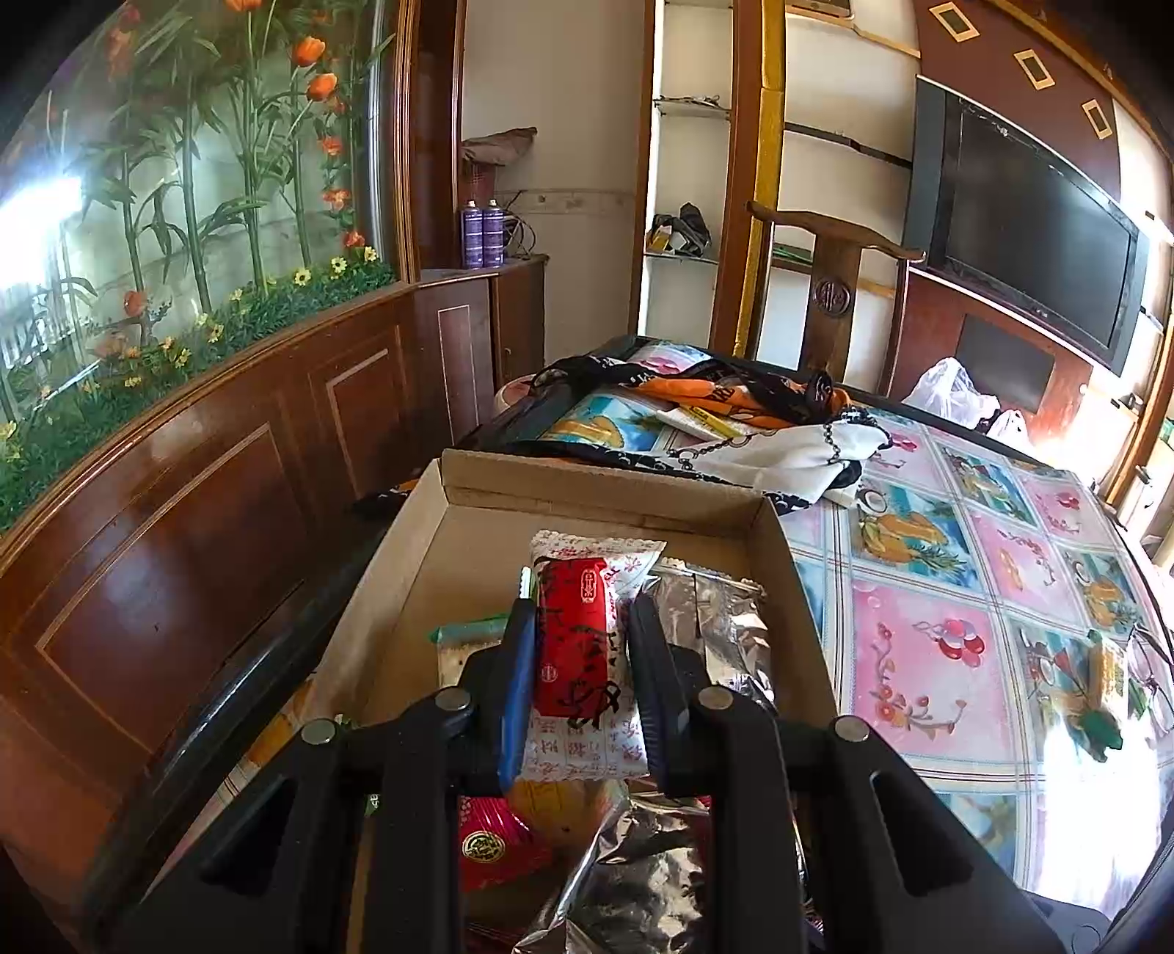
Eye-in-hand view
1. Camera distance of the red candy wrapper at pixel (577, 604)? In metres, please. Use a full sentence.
The distance between the lens and the red candy wrapper at pixel (577, 604) is 0.109 metres.
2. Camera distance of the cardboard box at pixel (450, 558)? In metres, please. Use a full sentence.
The distance between the lens and the cardboard box at pixel (450, 558) is 0.247 metres.
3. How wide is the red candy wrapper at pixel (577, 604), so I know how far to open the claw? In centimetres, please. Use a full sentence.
For the red candy wrapper at pixel (577, 604), the width is 1.6 centimetres.
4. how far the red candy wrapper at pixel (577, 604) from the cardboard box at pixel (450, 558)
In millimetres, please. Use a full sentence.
As the crow flies, the red candy wrapper at pixel (577, 604) to the cardboard box at pixel (450, 558) is 157 millimetres.
